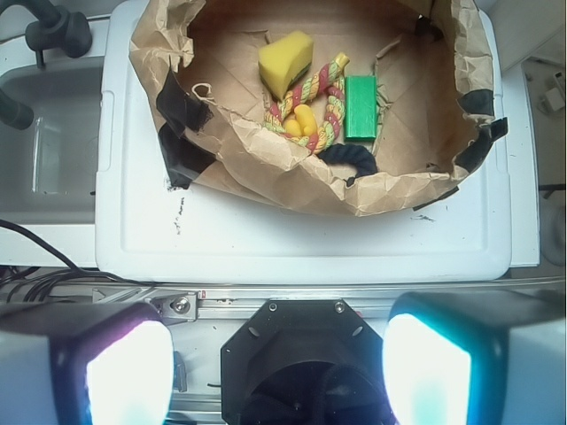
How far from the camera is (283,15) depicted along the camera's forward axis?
283mm

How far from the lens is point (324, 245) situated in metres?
0.273

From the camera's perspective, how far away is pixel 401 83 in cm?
28.1

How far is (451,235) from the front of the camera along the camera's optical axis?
10.76 inches

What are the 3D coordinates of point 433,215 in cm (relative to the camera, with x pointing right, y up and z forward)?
(15.7, 0.1, 27.4)

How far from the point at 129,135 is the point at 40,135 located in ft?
0.368

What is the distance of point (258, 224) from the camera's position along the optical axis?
0.901 feet

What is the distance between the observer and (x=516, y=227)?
0.274 meters

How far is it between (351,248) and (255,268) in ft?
0.299

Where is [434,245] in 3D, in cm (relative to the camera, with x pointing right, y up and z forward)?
(15.7, -2.8, 27.3)

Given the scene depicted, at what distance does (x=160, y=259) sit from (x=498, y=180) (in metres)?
0.338

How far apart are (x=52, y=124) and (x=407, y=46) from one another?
0.380m

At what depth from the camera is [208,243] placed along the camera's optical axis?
0.274 meters

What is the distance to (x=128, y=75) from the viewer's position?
282 millimetres

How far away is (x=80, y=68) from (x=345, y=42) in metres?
0.281

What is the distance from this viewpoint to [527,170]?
0.276m

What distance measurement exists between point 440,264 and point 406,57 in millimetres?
206

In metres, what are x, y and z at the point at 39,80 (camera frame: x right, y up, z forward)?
(-0.254, 0.151, 0.297)
